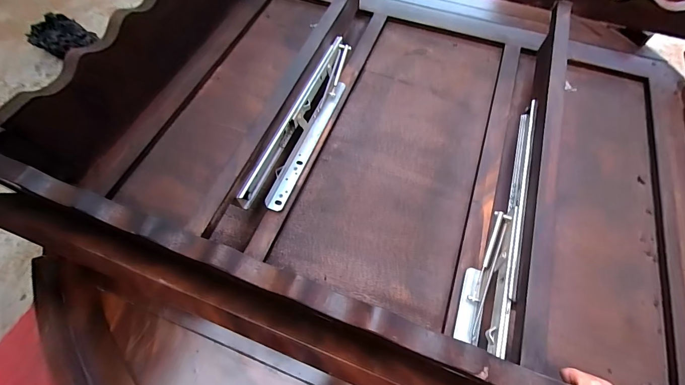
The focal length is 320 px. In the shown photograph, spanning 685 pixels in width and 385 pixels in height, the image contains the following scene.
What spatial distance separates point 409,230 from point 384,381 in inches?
12.46

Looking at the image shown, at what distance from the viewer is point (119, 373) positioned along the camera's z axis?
0.479 metres

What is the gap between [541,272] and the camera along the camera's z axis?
1.456 feet

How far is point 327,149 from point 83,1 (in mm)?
1026

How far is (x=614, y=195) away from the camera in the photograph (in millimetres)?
658

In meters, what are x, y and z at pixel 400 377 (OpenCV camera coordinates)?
(0.065, 0.206, 0.353)

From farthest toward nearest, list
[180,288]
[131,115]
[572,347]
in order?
1. [131,115]
2. [572,347]
3. [180,288]

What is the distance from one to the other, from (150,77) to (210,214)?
44.2 cm

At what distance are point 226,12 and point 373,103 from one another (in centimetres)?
51.1

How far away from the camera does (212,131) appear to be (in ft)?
2.289

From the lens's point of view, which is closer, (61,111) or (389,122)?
(61,111)

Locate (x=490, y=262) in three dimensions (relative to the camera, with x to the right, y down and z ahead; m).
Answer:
(0.246, 0.116, 0.522)

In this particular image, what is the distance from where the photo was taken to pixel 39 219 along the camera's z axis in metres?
0.494

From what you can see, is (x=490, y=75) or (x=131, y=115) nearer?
(x=131, y=115)

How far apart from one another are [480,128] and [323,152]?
360 mm

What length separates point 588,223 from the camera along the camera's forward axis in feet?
2.050

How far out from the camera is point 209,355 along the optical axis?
19.65 inches

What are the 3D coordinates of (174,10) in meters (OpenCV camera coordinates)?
(-0.392, -0.423, 0.735)

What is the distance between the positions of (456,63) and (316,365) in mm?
784

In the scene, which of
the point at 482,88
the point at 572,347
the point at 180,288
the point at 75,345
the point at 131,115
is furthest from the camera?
the point at 482,88

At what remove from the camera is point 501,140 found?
697mm

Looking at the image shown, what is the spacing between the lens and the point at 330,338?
38.8 cm
